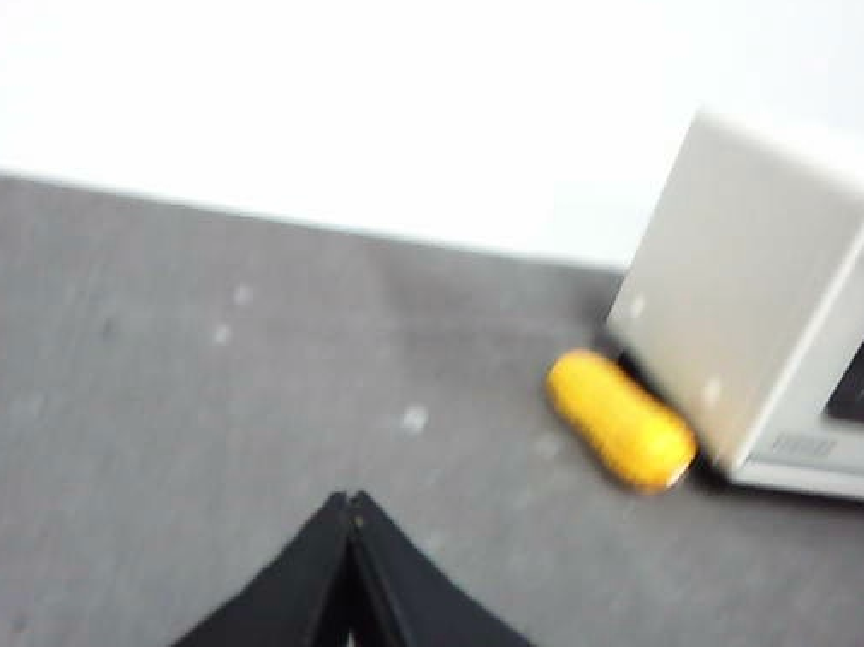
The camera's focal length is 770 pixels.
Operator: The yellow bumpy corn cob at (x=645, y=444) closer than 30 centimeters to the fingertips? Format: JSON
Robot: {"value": false}
